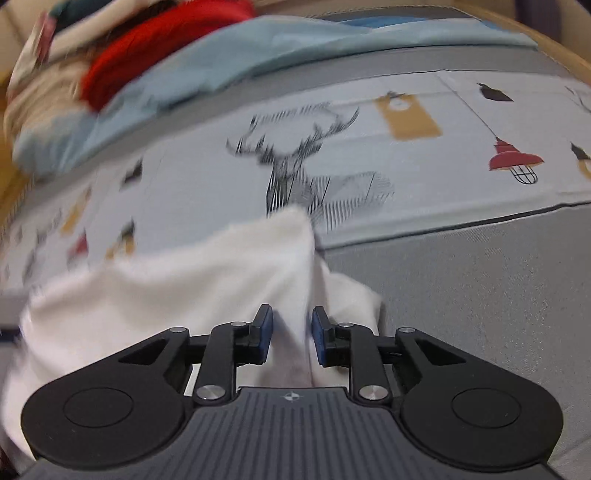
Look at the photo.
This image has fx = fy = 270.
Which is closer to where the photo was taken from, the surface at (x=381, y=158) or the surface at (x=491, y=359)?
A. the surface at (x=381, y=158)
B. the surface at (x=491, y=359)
B
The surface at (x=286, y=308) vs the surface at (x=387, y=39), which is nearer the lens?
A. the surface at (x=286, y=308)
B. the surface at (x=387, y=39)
A
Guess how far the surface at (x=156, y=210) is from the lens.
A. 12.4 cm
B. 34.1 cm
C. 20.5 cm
B
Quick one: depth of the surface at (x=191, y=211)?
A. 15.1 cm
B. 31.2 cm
B
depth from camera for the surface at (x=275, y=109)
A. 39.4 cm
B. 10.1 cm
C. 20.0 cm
A
